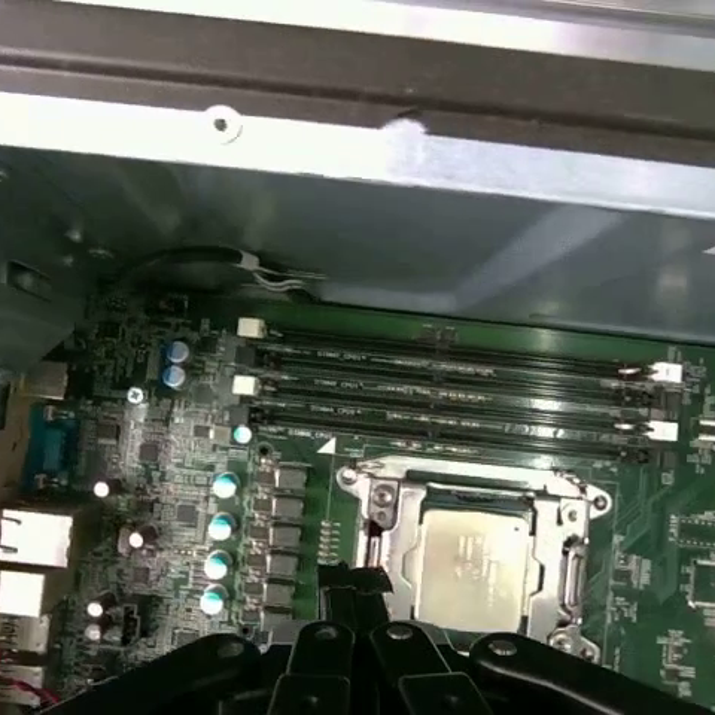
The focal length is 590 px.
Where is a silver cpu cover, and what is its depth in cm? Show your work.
Position in the image: (487, 559)
Endpoints: (360, 542), (585, 566)
Size in the image = sqrt((585 - 360)^2 + (566 - 542)^2) = 226 px
True size: about 8.2 cm
Depth = focal length * true size / size in the image = 590 * 8.2 / 226 = 21.4 cm
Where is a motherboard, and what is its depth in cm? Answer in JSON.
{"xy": [577, 492], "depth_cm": 21.5}
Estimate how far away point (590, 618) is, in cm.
21.6
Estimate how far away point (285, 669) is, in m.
0.102
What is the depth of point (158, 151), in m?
0.075
